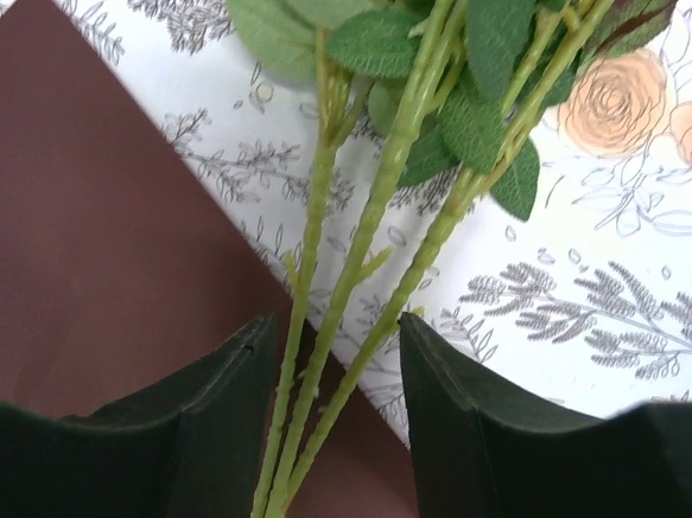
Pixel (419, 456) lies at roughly 113 millimetres from the camera.
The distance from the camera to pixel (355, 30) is 122 millimetres.
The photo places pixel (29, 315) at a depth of 162 millimetres.
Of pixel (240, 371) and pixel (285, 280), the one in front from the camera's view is pixel (240, 371).
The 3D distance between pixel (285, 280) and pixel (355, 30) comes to 82 millimetres.
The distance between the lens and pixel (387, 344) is 168 millimetres.
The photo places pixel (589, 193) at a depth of 162 millimetres.
